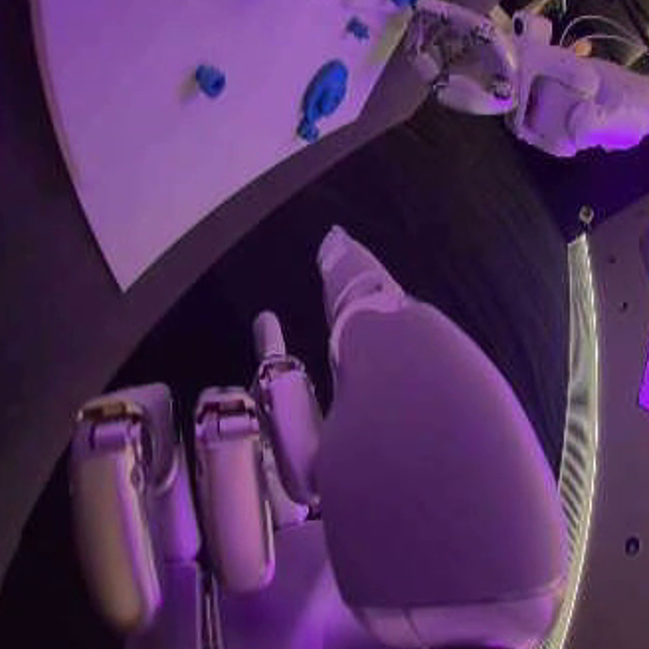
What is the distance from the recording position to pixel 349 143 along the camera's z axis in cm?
47.3

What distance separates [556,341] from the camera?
4.388 feet

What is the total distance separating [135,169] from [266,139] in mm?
146

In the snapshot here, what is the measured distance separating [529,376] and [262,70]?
56.93 inches

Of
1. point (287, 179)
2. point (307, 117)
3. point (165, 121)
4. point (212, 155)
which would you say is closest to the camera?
point (165, 121)

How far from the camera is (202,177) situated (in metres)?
0.20

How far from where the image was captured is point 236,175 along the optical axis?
0.25 metres

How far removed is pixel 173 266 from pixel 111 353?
10.1 cm

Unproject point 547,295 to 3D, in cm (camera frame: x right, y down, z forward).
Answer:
(150.3, -20.0, 142.2)

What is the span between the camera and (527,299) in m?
1.26

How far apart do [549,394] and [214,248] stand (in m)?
1.65

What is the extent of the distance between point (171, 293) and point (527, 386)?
1.42 metres

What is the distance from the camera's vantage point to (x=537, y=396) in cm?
107.0

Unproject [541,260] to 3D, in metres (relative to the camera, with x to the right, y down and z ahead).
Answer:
(1.562, -0.424, 1.534)

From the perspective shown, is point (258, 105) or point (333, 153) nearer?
point (258, 105)

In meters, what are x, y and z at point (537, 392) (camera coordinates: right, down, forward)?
(1.095, 0.258, 1.078)

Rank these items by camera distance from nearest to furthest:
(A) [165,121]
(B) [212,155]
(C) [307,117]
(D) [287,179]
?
(A) [165,121] → (B) [212,155] → (C) [307,117] → (D) [287,179]

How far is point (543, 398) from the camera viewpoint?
1.09 meters

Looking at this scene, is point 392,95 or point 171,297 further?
point 392,95

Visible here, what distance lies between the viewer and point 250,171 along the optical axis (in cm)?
26.6

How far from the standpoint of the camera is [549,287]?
1.48 m

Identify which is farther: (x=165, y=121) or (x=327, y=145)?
(x=327, y=145)

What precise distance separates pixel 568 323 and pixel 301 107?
2.29 meters
